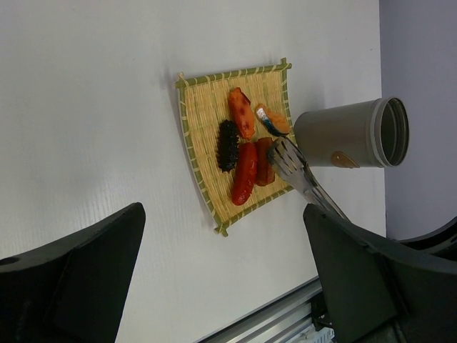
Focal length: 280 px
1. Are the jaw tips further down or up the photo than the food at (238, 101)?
down
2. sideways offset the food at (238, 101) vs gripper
right: 1.4 cm
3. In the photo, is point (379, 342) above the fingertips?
no
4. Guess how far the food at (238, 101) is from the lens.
around 40.1 cm
